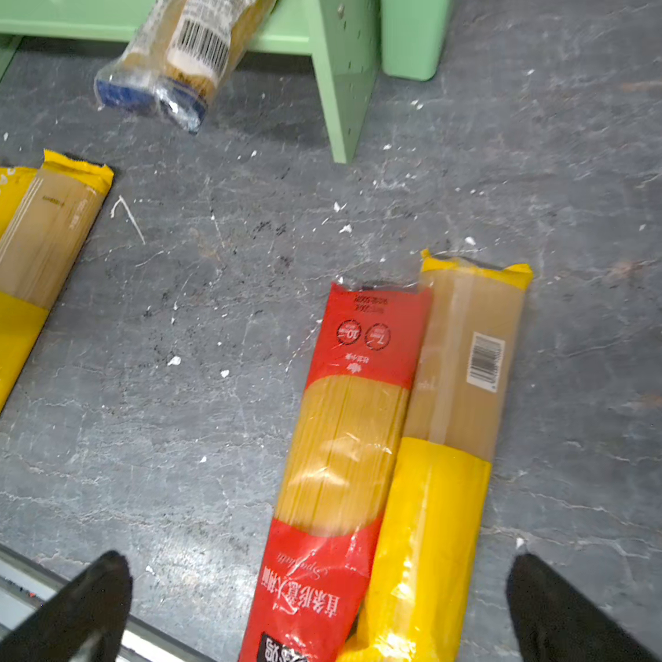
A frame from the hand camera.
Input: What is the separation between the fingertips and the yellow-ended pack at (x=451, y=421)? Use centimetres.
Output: 19.9cm.
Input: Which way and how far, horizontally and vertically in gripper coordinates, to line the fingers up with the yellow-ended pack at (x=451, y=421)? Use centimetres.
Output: Right 8.7cm, down 7.8cm.
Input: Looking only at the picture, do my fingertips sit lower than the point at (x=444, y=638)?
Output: No.
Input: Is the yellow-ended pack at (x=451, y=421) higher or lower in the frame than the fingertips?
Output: Higher.
